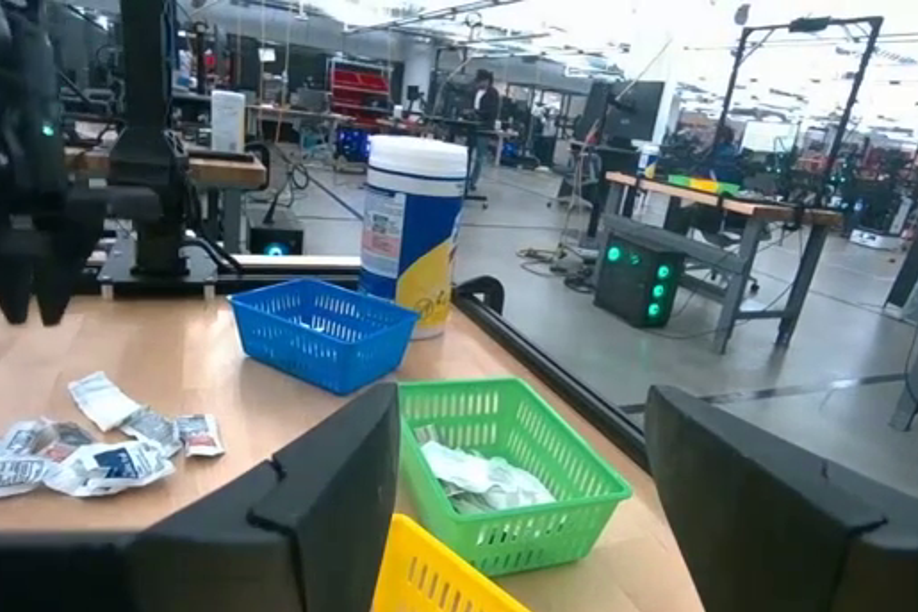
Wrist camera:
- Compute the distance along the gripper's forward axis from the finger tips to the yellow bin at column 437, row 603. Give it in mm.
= 109
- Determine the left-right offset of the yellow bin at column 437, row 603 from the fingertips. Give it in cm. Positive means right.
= -2.2
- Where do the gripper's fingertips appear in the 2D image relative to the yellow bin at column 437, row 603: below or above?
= above
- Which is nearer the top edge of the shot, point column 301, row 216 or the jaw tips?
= point column 301, row 216
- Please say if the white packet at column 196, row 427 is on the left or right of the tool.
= left
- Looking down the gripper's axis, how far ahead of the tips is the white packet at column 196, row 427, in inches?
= 11.4
